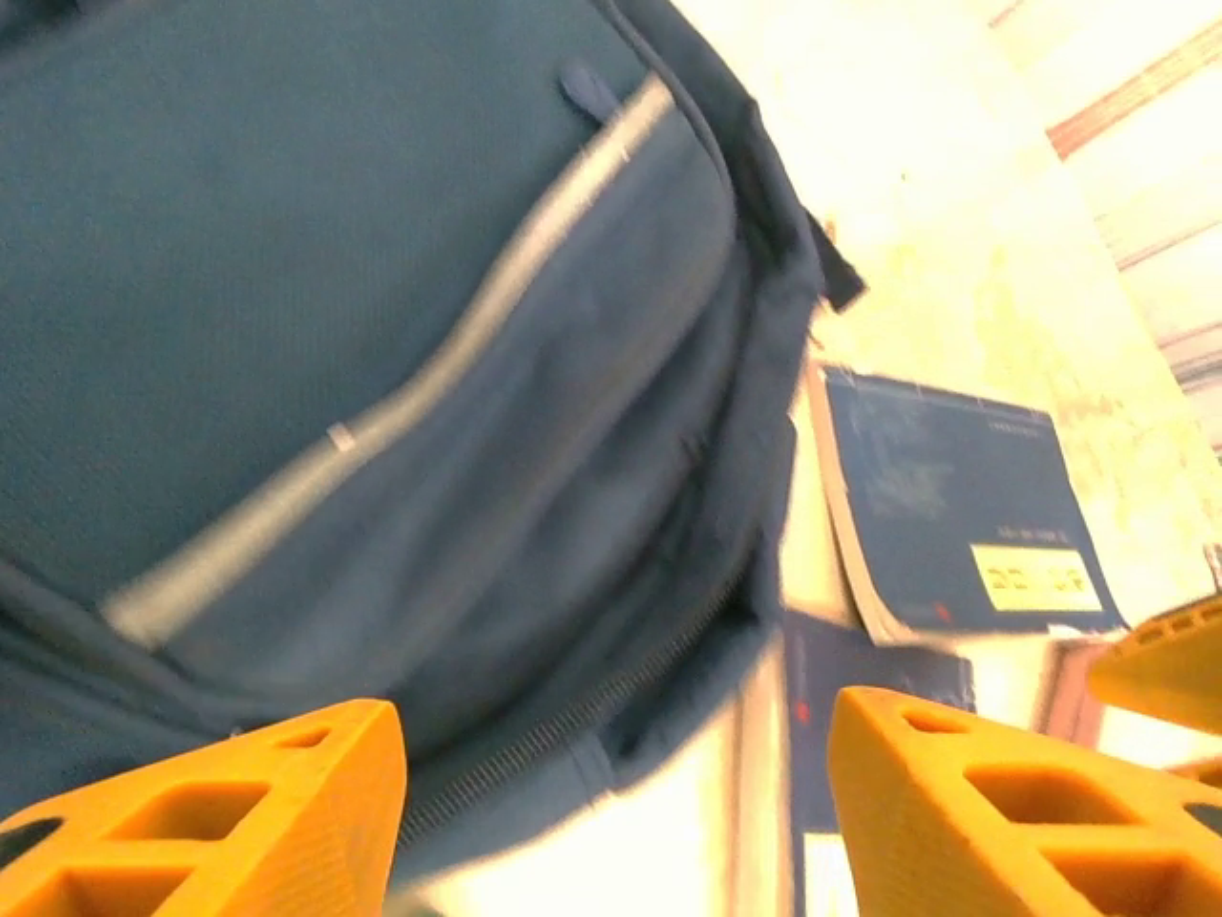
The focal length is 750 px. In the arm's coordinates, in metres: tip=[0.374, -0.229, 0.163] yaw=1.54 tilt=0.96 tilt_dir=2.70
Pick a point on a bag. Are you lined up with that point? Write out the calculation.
Bag: pixel (382, 344)
Going straight down, the gripper lands at: (421, 738)
Offset right in the image ≈ -0.020 m
Offset up in the image ≈ 0.088 m
Image right, in the arm's axes = (cos(yaw), sin(yaw)) = (cos(1.54), sin(1.54)) = (0.031, 1.000)
Image up, in the arm's axes = (-sin(yaw), cos(yaw)) = (-1.000, 0.031)
Move = offset right × image right + offset up × image up = -0.020 × (0.031, 1.000) + 0.088 × (-1.000, 0.031) = (-0.089, -0.017) m
Goal = tip + move = (0.374, -0.229) + (-0.089, -0.017) = (0.285, -0.246) m
Length of the move = √((-0.089)² + (-0.017)²) = 0.091 m
Lined up (within 0.02 m)? 0.091 ≥ 0.02, so no
